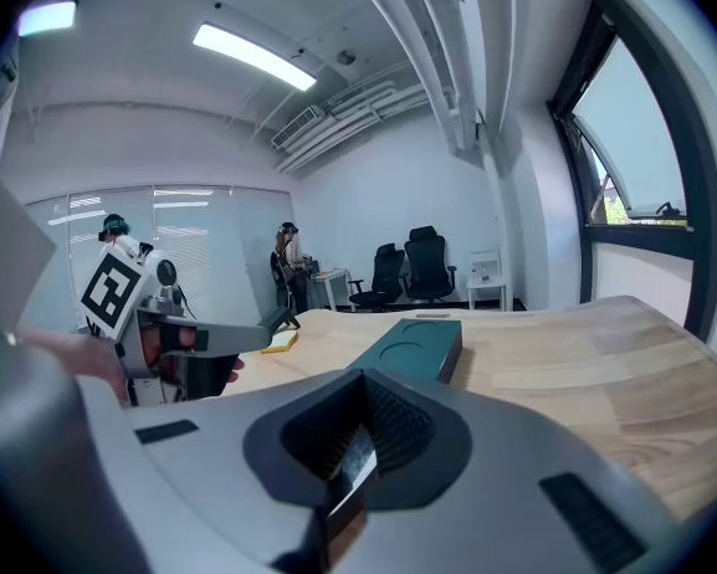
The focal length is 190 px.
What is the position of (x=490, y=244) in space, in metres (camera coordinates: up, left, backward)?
(0.511, -1.603, -1.955)

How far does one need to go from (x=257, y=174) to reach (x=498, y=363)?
3.619 metres

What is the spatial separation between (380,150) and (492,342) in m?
2.871

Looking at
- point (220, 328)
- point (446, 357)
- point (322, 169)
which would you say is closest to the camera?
point (220, 328)

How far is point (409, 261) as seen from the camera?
8.057ft

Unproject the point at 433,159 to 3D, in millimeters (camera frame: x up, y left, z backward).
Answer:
(1648, -961, -2024)

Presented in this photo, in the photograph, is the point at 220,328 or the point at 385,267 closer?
the point at 220,328

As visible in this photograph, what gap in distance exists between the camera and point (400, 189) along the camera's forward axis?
7.681 feet

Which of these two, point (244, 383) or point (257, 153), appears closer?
point (244, 383)

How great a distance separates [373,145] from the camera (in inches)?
92.81

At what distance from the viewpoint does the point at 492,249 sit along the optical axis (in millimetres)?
1893

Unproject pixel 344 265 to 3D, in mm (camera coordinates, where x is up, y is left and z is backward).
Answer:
(364, 231, -3113)

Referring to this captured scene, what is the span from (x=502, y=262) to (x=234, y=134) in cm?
416.1

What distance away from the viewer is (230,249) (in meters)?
2.354

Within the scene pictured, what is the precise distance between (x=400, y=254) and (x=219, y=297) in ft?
8.235

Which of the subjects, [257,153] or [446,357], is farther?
[257,153]

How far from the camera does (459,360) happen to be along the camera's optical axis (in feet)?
1.155

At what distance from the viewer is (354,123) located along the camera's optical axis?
2.038 metres

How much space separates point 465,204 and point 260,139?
3462mm

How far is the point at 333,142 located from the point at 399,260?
6.520 ft

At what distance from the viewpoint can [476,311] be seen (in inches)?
21.74

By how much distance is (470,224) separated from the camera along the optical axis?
2.017 meters

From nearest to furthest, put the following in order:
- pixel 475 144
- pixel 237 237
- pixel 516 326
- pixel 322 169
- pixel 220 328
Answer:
1. pixel 220 328
2. pixel 516 326
3. pixel 475 144
4. pixel 237 237
5. pixel 322 169
